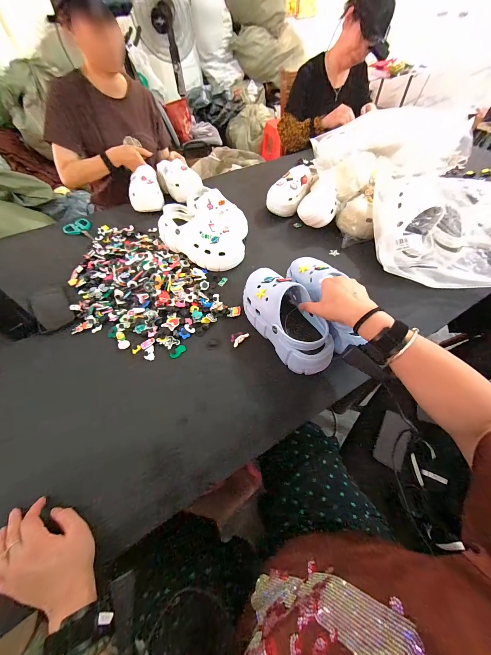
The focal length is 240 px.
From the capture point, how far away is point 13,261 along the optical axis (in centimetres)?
77.1

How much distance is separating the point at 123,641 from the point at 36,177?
2.554 meters

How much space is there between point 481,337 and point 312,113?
1.366 metres

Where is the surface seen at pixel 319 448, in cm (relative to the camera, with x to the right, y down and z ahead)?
(16.9, 28.2, 55.0)

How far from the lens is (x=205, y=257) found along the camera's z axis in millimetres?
648

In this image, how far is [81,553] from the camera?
31.4 centimetres

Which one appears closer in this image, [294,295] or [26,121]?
[294,295]

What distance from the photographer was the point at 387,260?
565 millimetres

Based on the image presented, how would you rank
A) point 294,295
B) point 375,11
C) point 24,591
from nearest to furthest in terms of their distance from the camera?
point 24,591
point 294,295
point 375,11

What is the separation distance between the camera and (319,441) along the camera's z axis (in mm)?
561

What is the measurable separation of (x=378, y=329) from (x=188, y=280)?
1.561 feet

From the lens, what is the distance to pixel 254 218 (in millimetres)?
787

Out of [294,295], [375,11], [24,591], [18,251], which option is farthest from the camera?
[375,11]

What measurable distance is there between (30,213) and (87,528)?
2288 millimetres

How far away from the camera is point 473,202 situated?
0.704 m

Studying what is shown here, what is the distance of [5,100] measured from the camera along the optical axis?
1578 mm

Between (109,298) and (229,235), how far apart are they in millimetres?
353

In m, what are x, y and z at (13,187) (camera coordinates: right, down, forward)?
(-1.626, -0.978, 1.702)

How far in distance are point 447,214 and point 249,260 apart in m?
0.485

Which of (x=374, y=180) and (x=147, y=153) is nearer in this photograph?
(x=374, y=180)

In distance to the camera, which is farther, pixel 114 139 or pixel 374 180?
pixel 114 139

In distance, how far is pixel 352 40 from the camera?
1002mm

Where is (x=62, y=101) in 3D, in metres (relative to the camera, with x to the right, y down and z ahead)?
(-0.610, -0.752, 0.817)
